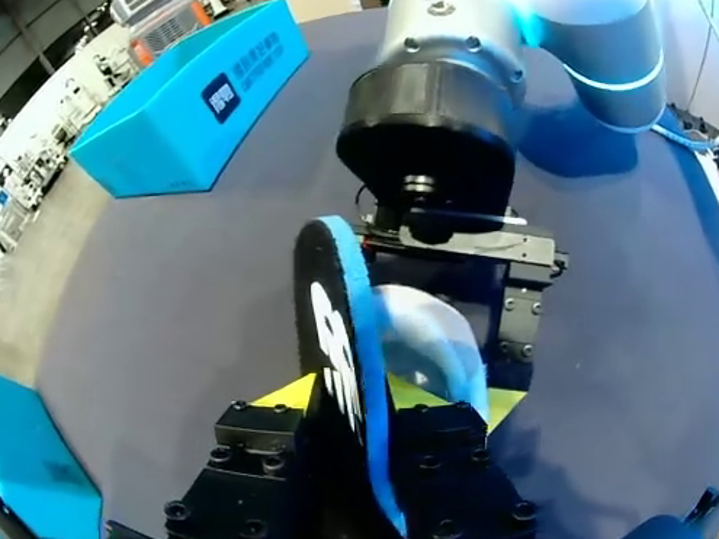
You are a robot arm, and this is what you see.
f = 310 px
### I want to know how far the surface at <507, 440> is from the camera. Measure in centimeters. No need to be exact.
16 cm.

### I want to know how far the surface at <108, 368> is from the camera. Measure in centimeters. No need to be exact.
26 cm.

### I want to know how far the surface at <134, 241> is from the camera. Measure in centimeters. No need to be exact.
34 cm.

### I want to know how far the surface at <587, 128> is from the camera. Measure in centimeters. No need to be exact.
25 cm.

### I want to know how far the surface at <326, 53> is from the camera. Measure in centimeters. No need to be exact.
47 cm.

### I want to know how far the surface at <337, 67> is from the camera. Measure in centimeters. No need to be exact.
42 cm.

